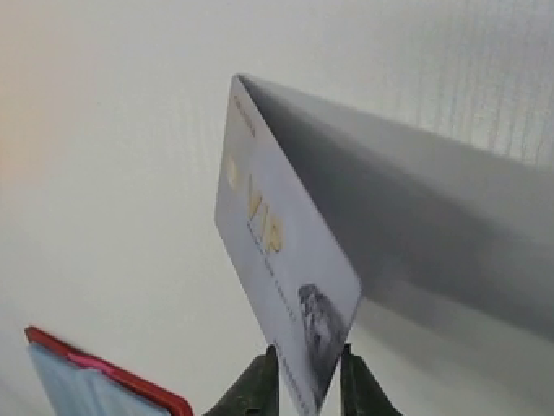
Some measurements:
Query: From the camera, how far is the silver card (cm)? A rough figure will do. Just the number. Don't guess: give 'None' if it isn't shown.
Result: 16
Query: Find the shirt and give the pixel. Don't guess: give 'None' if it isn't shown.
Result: None
